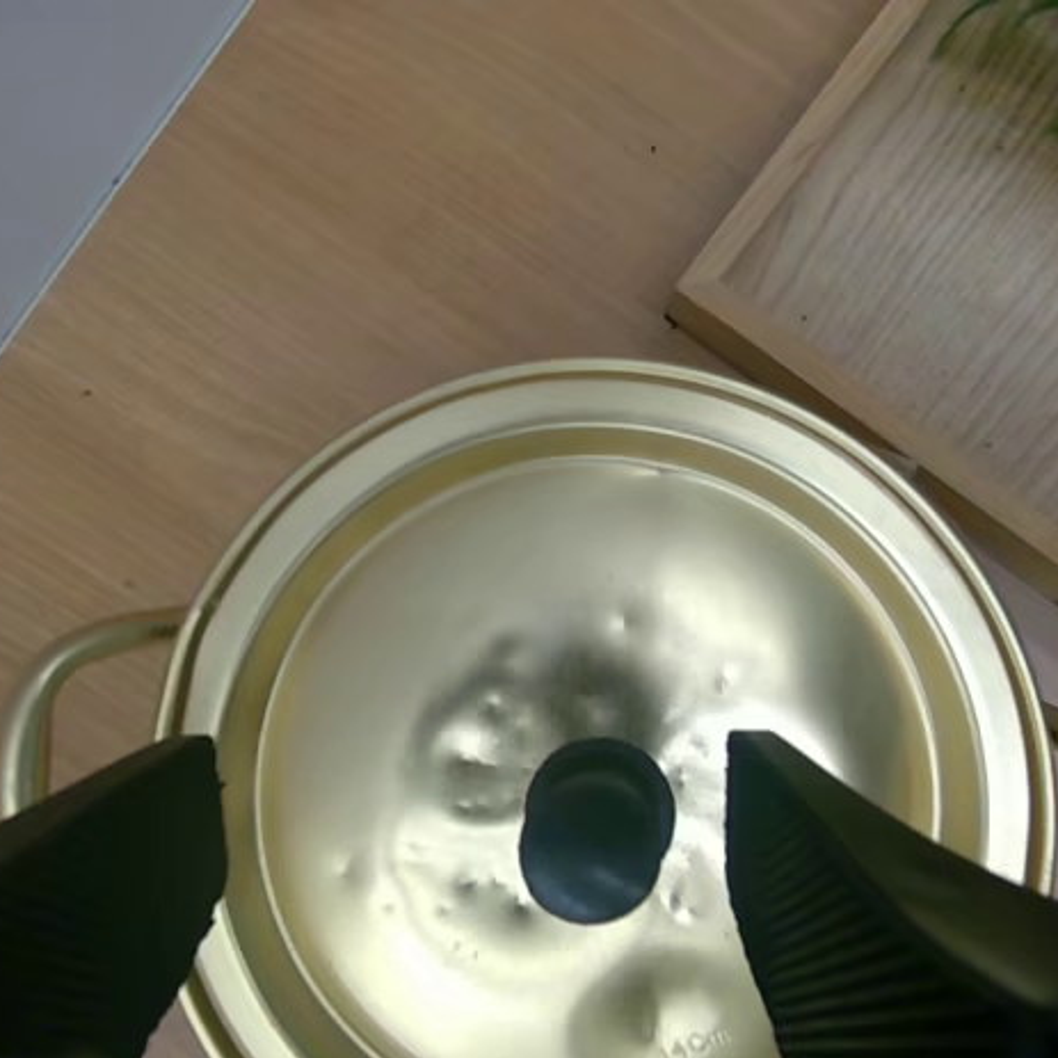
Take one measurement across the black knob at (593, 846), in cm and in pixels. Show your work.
Real size ~ 3.2 cm
Endpoints: (581, 924), (612, 739)
Size in the image = sqrt((612 - 581)**2 + (924 - 739)**2) = 188 px
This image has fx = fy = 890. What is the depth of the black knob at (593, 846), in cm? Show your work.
Depth = focal length * real size / size in the image = 890 * 3.2 / 188 = 15.1 cm
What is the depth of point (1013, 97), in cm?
23.1
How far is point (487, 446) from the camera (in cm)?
17.0
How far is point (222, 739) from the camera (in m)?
0.17
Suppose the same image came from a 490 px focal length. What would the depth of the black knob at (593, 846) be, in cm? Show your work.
Depth = focal length * real size / size in the image = 490 * 3.2 / 188 = 8.3 cm
